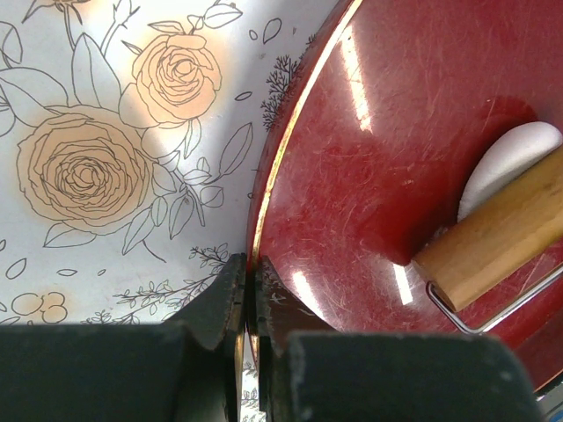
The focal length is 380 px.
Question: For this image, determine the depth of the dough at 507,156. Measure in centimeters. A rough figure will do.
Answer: 16 centimeters

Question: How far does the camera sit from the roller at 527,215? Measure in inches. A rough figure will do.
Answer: 6 inches

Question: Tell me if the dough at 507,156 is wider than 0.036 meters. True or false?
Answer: false

